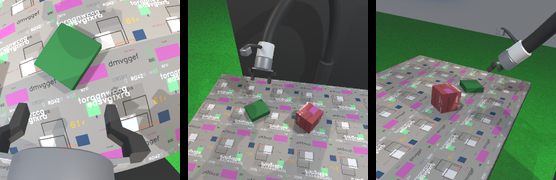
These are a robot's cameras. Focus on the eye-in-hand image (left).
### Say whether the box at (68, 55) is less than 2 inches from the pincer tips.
no

